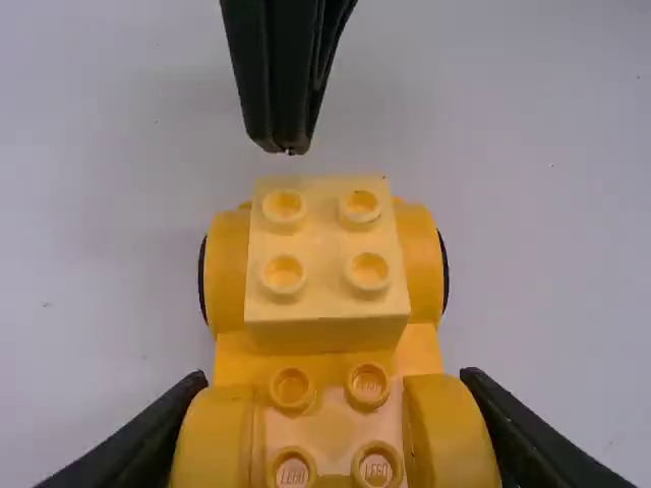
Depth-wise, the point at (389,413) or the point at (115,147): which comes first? the point at (389,413)
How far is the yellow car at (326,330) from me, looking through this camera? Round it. 3 inches
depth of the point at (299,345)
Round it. 3 inches
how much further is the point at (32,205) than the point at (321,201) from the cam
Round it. 2 inches
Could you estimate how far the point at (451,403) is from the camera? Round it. 3 inches
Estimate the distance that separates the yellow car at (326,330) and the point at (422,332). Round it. 1 inch
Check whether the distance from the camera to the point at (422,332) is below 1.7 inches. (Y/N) N
